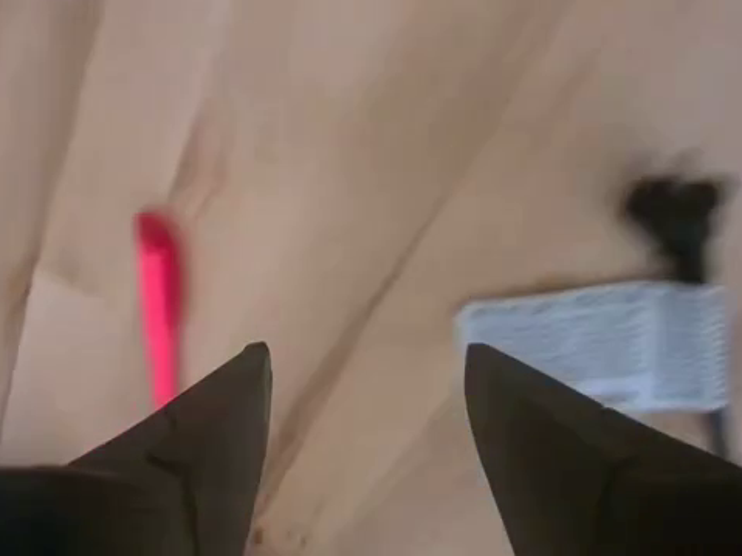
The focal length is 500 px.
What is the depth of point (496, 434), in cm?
8.9
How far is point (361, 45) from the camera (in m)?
0.160
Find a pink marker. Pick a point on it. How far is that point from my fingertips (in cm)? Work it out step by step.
Where the fingertips would meet: pixel (372, 367), depth ≈ 10.9 cm
Pink marker: pixel (154, 231), depth ≈ 19.8 cm
Ahead = object depth - fingertip depth = 19.8 - 10.9 = 8.9 cm
Right of the fingertips ≈ -7.8 cm
Down from the fingertips ≈ -3.9 cm
Distance = √(ahead² + right² + down²) = √(8.9² + (-7.8)² + (-3.9)²) = 12.5 cm
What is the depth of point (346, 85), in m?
0.166
